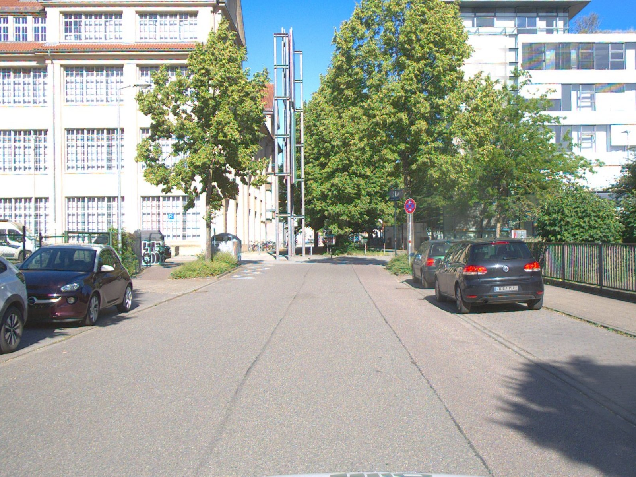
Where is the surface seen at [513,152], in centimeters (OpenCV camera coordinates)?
(1440, -603, 4664)

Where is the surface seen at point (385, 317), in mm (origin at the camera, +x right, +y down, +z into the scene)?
(1350, 1501, 12772)

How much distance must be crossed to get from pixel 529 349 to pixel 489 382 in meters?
2.36

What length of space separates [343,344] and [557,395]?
3750 mm

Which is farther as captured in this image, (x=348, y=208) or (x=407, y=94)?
(x=348, y=208)

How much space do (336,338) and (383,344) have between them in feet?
3.13

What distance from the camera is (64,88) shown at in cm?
5276

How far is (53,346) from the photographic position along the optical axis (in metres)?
10.3

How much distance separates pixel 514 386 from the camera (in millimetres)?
6619

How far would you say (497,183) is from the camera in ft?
170

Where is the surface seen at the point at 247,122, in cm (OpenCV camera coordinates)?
(-316, -494, 2876)

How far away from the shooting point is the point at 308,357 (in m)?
8.41

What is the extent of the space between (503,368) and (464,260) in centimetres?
560

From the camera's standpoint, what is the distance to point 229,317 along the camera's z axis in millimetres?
13257

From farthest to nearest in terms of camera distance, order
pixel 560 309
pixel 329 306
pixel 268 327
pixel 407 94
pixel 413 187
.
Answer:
pixel 413 187 > pixel 407 94 > pixel 329 306 > pixel 560 309 > pixel 268 327

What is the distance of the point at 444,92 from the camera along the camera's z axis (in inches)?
1046

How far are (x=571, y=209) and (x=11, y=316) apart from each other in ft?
50.4

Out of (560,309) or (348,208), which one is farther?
(348,208)

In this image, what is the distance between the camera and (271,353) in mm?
8642

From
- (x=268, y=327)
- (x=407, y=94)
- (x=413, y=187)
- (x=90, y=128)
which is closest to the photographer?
(x=268, y=327)

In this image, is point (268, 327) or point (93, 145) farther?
point (93, 145)

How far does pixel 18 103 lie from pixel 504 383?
2164 inches

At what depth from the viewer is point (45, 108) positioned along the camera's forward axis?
174ft
